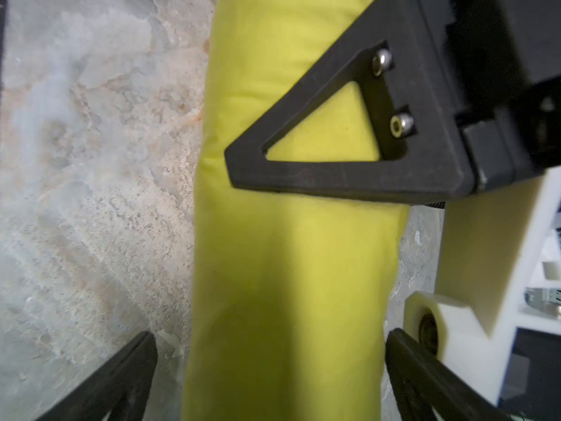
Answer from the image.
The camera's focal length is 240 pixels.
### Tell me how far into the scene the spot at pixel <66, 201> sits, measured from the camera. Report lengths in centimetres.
about 11.7 cm

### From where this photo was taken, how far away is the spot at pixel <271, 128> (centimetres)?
about 8.9 cm

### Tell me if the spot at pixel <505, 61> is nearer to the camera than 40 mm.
no

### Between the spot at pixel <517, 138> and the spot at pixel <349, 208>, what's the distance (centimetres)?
about 5.0 cm

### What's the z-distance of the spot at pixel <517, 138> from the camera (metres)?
about 0.073 m

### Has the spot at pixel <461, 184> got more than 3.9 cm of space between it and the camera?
yes

